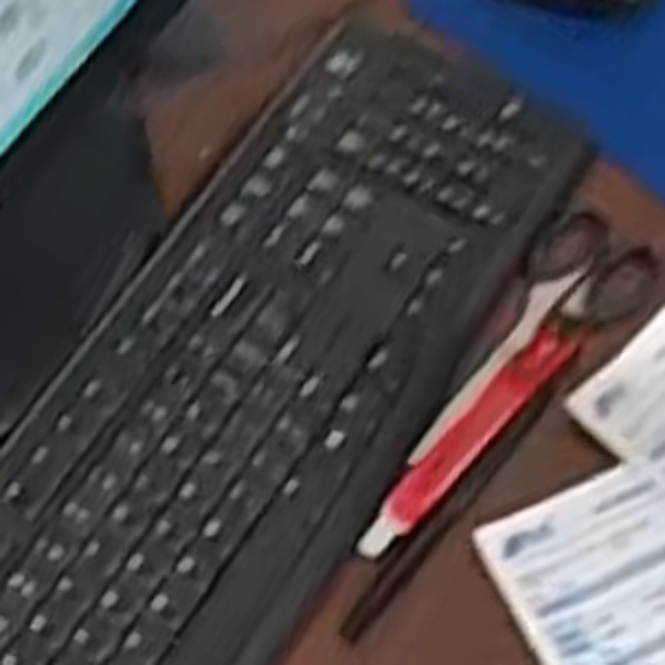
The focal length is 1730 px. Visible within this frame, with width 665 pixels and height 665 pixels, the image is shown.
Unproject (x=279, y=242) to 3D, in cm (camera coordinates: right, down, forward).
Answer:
(-2.5, -4.3, 81.5)

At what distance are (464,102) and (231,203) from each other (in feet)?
0.413

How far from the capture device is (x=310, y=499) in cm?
75.3

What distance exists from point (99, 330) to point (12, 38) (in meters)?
0.149

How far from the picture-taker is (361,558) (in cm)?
74.8

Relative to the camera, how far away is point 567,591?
28.97 inches

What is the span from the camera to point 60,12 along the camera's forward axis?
0.728 meters

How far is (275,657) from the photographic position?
0.725 meters

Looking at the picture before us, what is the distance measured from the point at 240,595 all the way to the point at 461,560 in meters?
0.097

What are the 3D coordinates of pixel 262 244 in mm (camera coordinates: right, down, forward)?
(-33, -42, 816)

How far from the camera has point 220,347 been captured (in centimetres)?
78.8

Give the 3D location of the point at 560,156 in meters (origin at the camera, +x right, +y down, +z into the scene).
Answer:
(0.111, -0.086, 0.836)

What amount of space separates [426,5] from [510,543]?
0.298 meters

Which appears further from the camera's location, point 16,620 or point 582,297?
point 582,297

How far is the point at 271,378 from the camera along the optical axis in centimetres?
77.7

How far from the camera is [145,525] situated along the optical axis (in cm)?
74.1

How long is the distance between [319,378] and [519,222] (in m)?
0.127

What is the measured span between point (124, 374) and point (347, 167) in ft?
0.493

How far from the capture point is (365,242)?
81.0 cm
